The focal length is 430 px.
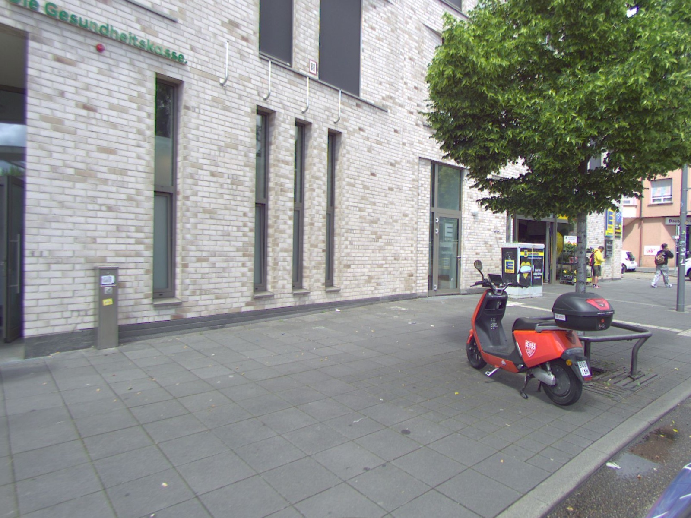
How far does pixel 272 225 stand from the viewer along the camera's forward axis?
794 centimetres

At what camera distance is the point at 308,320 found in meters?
7.89

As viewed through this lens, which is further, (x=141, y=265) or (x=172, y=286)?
(x=172, y=286)

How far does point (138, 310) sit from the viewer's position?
6.17 meters

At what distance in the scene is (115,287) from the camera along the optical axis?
5.78 meters

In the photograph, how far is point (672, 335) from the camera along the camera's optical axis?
7447 mm

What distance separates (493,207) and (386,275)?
197 inches

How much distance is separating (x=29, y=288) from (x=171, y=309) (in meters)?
1.79

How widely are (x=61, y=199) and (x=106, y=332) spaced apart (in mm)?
1716

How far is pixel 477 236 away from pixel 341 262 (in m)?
5.62

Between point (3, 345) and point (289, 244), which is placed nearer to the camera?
point (3, 345)

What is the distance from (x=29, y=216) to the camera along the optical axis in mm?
5228

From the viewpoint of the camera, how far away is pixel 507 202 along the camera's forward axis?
5.46 metres

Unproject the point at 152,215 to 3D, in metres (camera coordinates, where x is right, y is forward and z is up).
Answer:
(-2.79, 6.26, 0.60)

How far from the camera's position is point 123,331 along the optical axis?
6.01 metres

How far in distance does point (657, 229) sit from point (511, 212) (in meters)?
32.0

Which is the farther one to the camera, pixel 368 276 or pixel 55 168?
pixel 368 276

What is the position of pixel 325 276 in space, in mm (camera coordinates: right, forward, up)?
(-399, 8872, -349)

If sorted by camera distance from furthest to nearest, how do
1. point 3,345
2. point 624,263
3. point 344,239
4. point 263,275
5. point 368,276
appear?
point 624,263
point 368,276
point 344,239
point 263,275
point 3,345

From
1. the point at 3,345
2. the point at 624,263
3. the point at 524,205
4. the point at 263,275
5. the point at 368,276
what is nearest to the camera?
the point at 524,205

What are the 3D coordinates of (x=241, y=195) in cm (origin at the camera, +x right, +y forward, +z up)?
(-177, 734, 105)

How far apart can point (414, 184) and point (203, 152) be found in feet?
19.3

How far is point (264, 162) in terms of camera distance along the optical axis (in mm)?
8007
